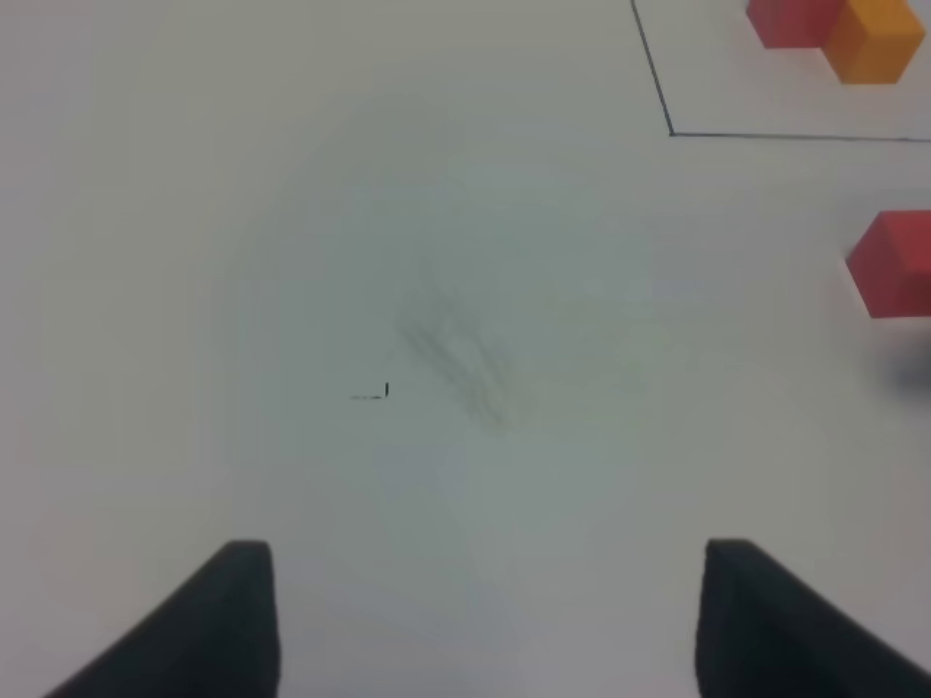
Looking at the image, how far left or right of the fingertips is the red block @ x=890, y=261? Close to 21.5 cm right.
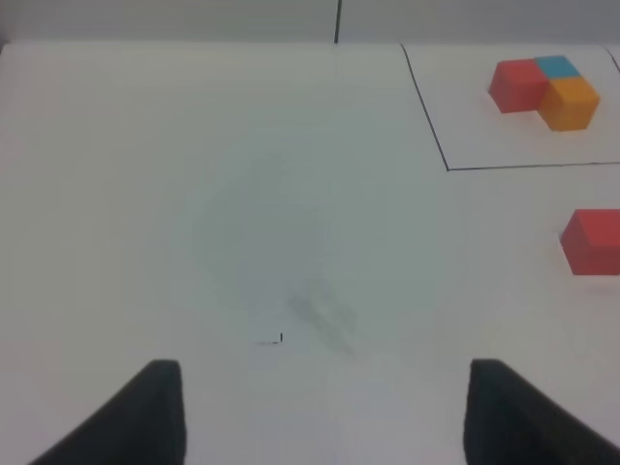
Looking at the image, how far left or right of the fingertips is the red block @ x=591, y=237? Close to 21.6 cm right.
